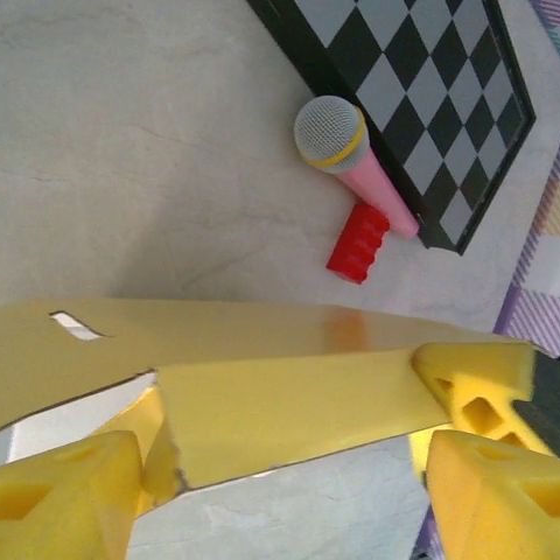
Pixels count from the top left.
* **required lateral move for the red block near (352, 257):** Right
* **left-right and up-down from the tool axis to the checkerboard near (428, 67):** Right by 0.119 meters and up by 0.067 meters
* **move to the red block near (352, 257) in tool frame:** Right by 0.062 meters, down by 0.082 meters and forward by 0.296 meters
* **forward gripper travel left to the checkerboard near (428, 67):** 0.334 meters
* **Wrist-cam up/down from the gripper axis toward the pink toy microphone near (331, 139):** Up
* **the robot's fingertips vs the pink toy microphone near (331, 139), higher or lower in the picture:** Lower
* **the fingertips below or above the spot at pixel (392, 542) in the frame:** Above
